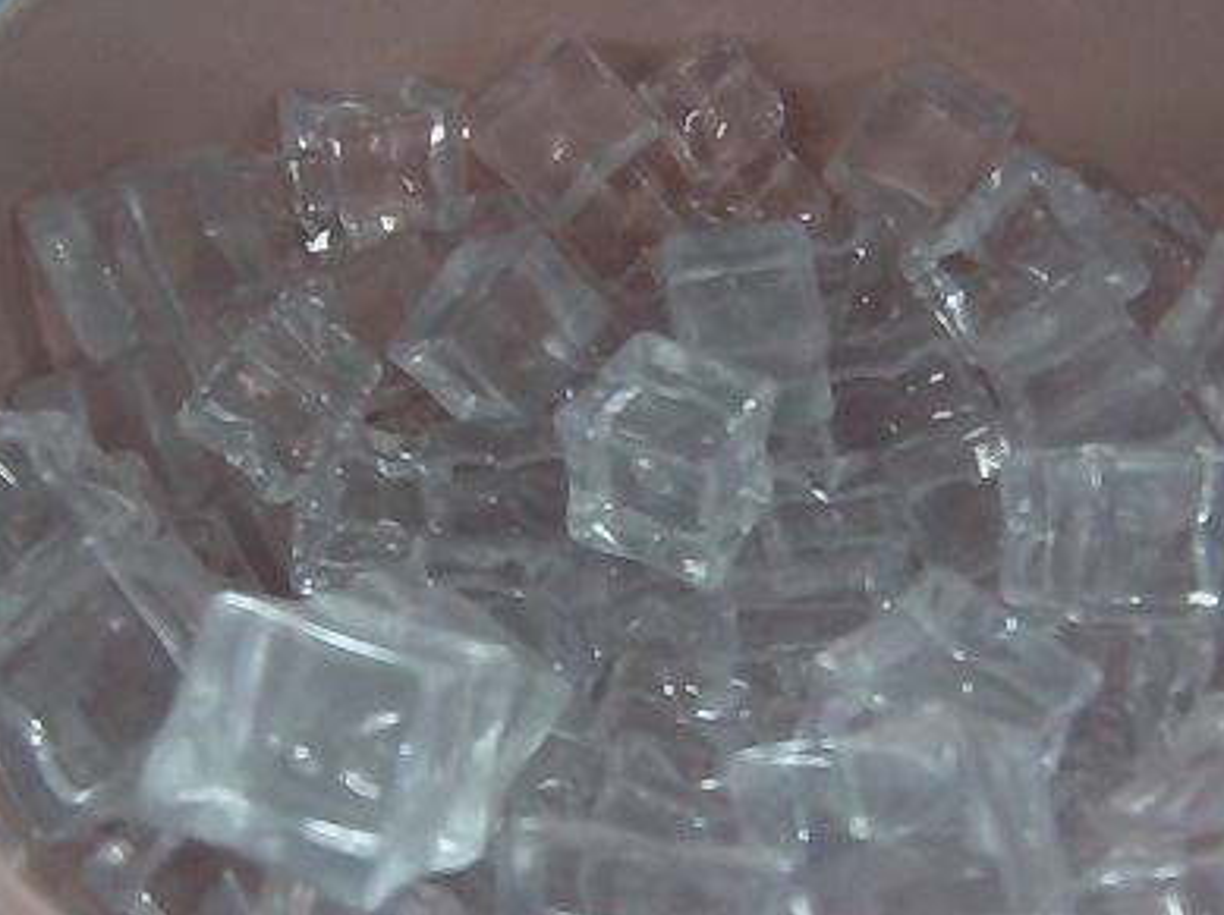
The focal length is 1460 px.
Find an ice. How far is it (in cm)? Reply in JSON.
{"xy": [662, 438], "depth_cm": 19.1}
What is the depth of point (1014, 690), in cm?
16.3
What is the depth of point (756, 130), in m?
0.241
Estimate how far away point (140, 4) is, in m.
0.204
